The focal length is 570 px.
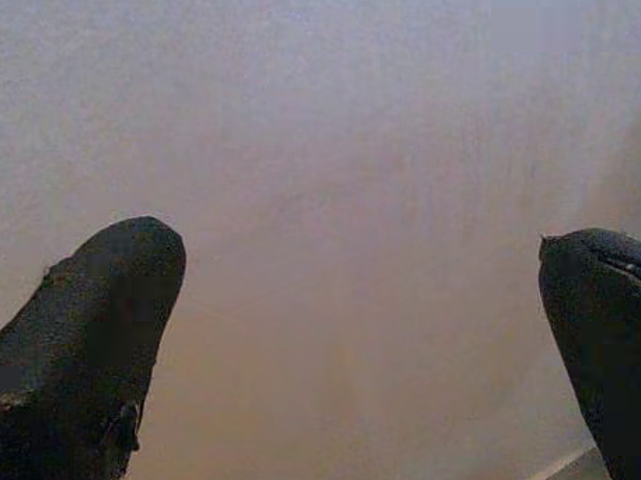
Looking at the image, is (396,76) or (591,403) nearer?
(591,403)

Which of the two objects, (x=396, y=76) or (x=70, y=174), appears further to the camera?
(x=396, y=76)

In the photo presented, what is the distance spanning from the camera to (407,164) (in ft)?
0.905

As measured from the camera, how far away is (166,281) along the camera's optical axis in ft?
0.312

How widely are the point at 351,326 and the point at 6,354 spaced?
275 millimetres

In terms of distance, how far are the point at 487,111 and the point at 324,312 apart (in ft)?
0.436

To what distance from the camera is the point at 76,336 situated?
6.7 centimetres

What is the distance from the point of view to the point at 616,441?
0.081 metres

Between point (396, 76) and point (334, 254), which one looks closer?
point (396, 76)

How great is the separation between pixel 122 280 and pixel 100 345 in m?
0.011

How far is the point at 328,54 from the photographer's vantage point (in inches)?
8.39

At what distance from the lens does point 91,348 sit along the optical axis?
6.9cm

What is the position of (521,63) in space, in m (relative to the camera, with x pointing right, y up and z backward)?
(0.096, 0.084, -0.271)

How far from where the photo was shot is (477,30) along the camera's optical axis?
243mm

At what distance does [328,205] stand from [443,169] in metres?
0.068

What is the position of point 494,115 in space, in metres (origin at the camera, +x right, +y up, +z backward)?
(0.087, 0.062, -0.286)

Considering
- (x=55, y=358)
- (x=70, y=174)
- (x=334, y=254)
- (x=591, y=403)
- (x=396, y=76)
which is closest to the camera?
(x=55, y=358)

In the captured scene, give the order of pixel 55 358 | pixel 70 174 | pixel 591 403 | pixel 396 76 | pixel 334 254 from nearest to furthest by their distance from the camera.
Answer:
pixel 55 358 < pixel 591 403 < pixel 70 174 < pixel 396 76 < pixel 334 254

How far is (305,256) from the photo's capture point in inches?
10.89

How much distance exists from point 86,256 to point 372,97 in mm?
176

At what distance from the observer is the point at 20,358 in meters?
0.064

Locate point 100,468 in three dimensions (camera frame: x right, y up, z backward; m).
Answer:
(-0.027, -0.028, -0.072)

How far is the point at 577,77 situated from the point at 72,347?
30.0 cm
